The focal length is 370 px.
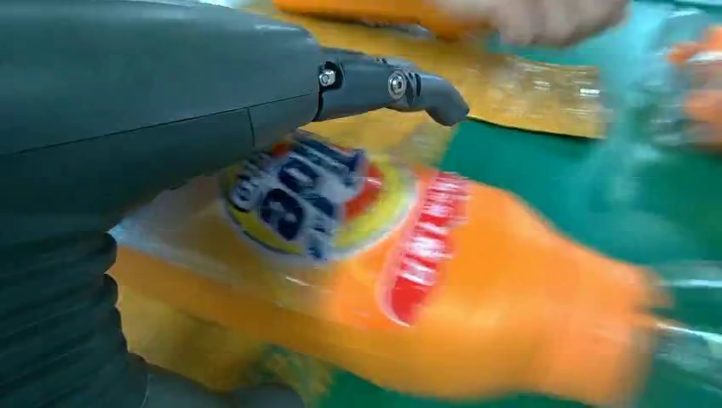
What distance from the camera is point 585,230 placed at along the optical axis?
21.1 cm

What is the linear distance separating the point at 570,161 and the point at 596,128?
49 mm

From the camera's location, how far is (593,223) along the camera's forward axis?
215 millimetres

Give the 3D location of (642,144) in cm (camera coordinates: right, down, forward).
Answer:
(20.1, -4.5, 26.3)

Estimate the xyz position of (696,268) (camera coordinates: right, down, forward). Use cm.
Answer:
(17.5, 3.3, 19.2)

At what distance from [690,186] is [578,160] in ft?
0.225

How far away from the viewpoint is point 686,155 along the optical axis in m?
0.254

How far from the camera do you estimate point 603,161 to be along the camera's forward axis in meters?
0.251

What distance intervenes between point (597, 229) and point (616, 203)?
0.029 m

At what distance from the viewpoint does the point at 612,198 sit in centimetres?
22.9

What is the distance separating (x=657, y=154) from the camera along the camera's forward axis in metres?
0.256

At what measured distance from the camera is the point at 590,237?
0.683 ft

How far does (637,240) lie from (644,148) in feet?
0.309

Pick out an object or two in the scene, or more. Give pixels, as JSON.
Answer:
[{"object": "orange bottle", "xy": [477, 314]}]

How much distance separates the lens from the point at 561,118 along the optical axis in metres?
0.282
